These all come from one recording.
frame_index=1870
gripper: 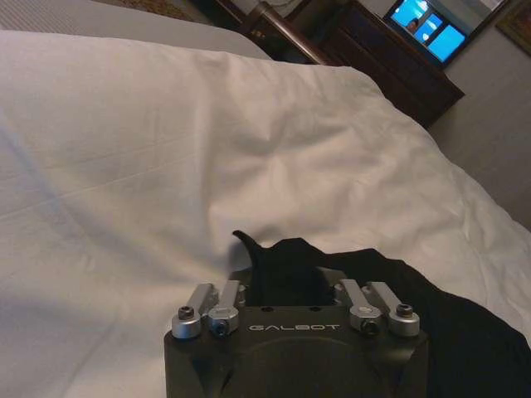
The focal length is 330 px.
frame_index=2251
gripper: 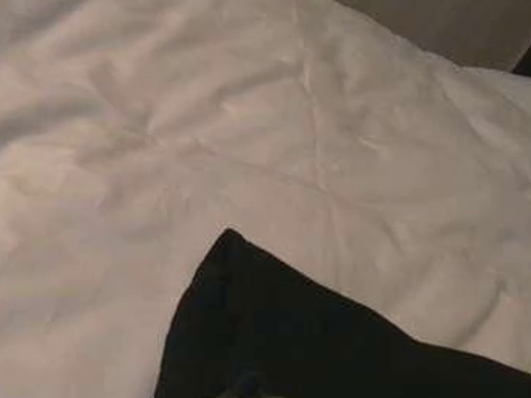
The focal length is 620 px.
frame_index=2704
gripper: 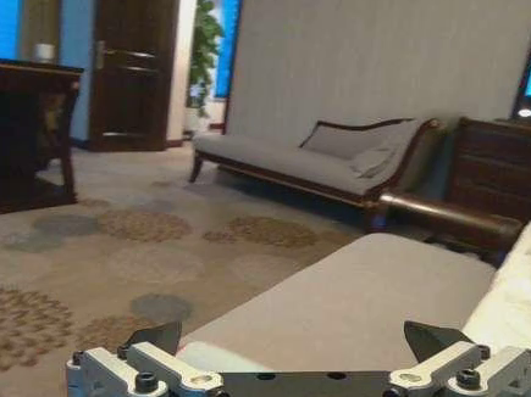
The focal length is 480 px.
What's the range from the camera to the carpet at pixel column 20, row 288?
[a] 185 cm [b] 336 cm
[a]
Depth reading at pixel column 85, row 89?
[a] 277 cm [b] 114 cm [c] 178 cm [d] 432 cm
[d]
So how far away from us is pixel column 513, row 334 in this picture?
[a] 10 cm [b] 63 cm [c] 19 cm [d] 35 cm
[b]
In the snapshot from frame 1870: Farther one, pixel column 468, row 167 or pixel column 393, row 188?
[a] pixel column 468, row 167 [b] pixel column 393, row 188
[a]
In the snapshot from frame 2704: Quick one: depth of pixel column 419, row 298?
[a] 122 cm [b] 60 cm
[a]
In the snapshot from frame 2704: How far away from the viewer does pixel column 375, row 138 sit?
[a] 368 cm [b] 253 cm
[a]
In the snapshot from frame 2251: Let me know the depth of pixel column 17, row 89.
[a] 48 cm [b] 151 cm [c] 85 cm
[a]
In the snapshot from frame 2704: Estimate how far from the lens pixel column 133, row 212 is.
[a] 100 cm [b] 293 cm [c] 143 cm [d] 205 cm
[b]
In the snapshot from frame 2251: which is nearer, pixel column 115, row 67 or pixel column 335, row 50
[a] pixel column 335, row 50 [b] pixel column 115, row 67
[b]
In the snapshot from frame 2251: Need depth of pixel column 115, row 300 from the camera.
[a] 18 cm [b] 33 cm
[b]
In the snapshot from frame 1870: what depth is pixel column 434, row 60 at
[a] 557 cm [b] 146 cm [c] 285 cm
[c]
